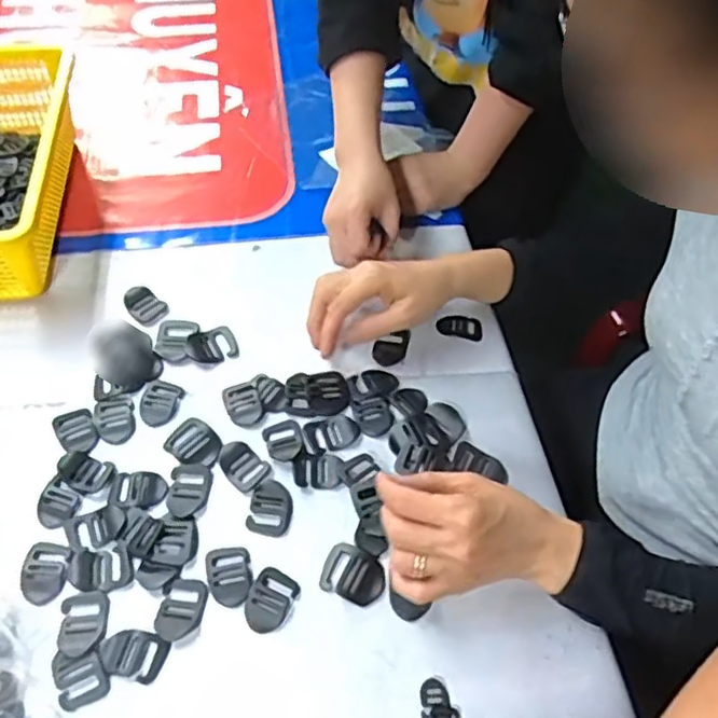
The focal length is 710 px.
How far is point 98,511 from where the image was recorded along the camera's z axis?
53.4cm

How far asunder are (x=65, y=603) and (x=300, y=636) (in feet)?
0.55

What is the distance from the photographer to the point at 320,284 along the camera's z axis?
1.997 feet

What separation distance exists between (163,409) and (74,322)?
13.9 cm

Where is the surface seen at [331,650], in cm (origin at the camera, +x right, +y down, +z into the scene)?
(-1.9, 20.0, 48.5)

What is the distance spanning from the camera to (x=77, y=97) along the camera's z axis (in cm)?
82.8

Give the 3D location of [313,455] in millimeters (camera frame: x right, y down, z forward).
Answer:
(-37, 78, 570)

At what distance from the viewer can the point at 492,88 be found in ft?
2.13

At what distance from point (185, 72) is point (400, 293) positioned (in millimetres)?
504

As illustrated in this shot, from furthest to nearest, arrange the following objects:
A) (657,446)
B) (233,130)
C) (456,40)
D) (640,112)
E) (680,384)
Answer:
1. (233,130)
2. (456,40)
3. (657,446)
4. (680,384)
5. (640,112)

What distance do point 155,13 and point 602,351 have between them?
75.1 cm

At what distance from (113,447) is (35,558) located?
0.10 meters

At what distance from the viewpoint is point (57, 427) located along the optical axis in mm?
578

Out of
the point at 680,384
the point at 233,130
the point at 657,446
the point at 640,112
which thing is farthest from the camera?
the point at 233,130

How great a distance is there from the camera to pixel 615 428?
25.94 inches

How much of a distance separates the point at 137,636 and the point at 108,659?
0.02 metres

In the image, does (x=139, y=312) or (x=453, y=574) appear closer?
(x=453, y=574)

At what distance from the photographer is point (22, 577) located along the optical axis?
1.648ft

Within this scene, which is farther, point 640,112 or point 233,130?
point 233,130

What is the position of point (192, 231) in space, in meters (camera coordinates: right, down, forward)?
(-0.169, -0.130, 0.717)

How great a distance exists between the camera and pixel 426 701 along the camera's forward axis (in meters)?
0.47

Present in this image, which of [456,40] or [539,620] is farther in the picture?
[456,40]

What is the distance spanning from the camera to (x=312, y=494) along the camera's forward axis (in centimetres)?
54.9
